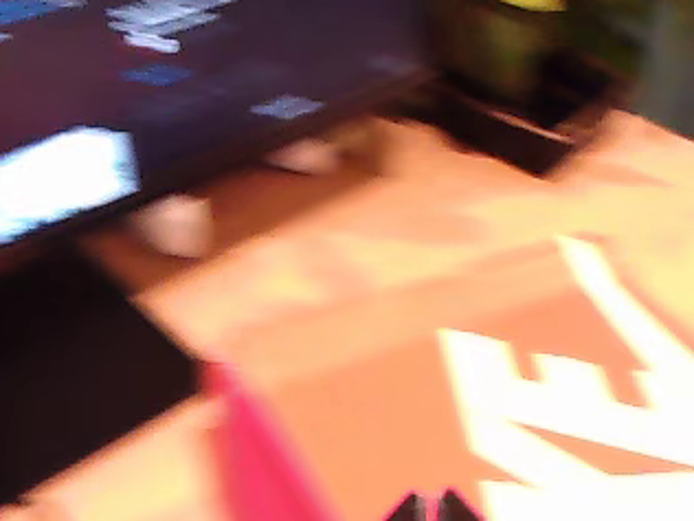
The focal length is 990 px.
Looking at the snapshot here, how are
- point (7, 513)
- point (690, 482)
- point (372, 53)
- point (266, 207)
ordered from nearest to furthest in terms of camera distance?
point (690, 482), point (7, 513), point (372, 53), point (266, 207)

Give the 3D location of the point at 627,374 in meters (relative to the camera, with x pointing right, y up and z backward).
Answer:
(0.126, -0.051, -0.438)

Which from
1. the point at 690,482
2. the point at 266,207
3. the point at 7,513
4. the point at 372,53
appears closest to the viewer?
the point at 690,482

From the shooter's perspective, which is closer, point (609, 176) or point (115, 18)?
point (115, 18)

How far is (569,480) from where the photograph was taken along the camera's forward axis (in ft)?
1.275

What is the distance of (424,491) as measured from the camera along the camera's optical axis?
37.7cm

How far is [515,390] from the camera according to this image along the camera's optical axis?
1.390ft

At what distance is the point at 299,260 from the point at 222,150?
5.85 inches

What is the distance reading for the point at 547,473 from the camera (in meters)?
0.390

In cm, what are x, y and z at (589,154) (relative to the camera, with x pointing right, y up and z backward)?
(19.1, 8.3, -77.6)

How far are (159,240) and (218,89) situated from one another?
6.46 inches

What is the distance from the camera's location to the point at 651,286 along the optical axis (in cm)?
65.9

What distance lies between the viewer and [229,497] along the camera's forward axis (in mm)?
501

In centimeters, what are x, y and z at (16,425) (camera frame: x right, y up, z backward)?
(-17.0, -8.6, -52.1)

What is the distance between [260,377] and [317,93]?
193 millimetres

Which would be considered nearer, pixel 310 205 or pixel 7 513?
pixel 7 513

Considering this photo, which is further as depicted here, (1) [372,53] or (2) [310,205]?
(2) [310,205]

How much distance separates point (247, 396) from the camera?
0.407 meters

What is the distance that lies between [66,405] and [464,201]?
0.319 meters

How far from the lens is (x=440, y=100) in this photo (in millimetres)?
765

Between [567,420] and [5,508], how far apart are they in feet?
0.903

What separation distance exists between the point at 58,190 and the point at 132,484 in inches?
6.07

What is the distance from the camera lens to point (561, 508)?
37.6 cm
